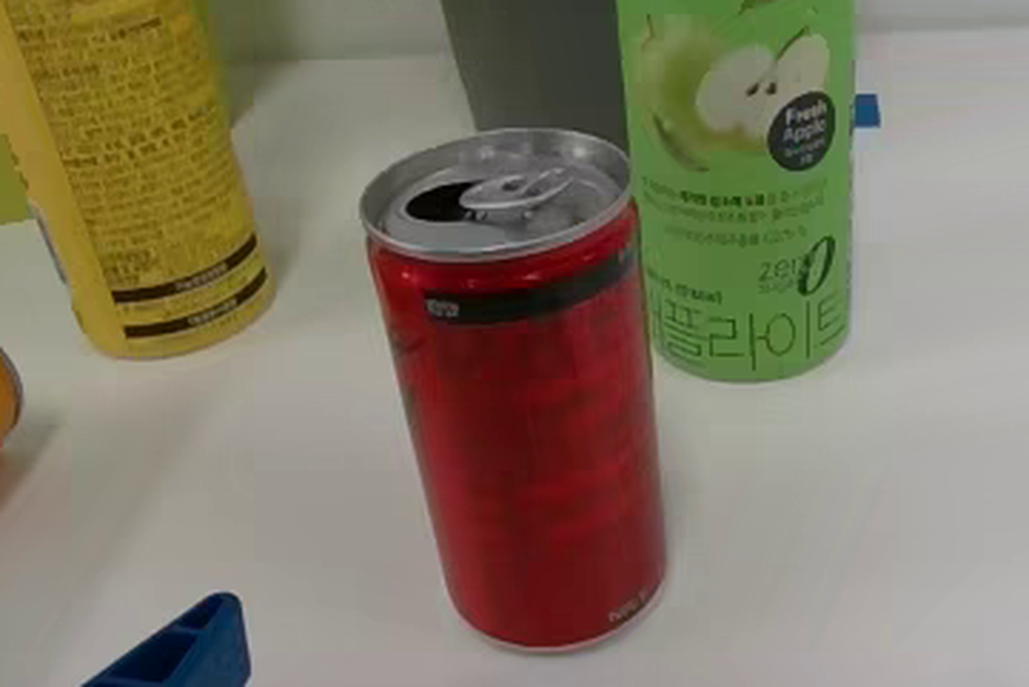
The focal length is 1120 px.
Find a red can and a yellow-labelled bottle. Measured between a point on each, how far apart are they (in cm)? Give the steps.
Red can: pixel (514, 309), depth ≈ 19.7 cm
Yellow-labelled bottle: pixel (95, 55), depth ≈ 31.2 cm
Offset across the image ≈ 15.0 cm
Depth offset = 31.2 − 19.7 = 11.5 cm
Total distance = √(offset across the image² + depth offset²) = √(15.0² + 11.5²) = 18.9 cm
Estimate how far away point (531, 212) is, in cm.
20.7
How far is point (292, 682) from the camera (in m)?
0.247
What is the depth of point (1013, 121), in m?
0.478
